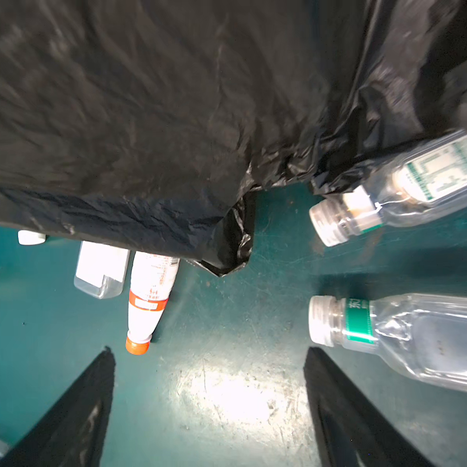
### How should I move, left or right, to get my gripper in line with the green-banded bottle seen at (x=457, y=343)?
right

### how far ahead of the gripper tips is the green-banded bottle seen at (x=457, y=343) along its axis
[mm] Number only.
57

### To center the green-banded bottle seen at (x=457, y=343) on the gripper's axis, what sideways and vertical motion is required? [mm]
right 172; down 62

